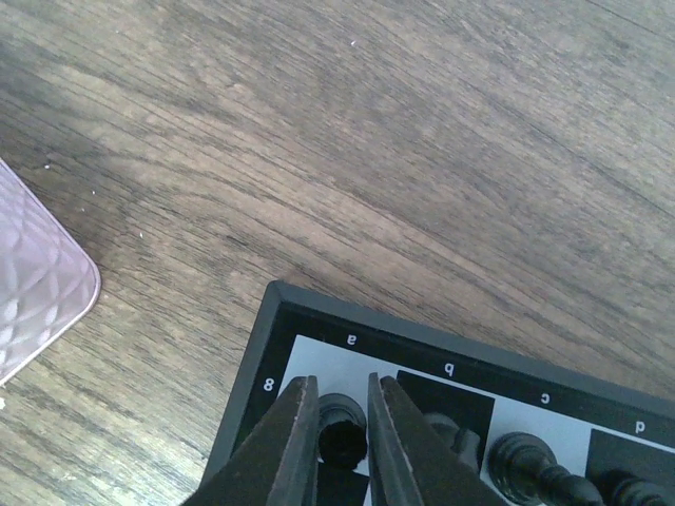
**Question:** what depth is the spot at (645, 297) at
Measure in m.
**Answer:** 0.156 m.

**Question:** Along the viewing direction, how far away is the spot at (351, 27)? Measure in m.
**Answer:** 0.171 m.

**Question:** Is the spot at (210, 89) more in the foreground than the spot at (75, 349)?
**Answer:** No.

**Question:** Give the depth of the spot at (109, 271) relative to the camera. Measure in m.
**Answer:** 0.141 m.

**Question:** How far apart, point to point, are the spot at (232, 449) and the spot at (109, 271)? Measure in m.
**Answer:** 0.074 m.

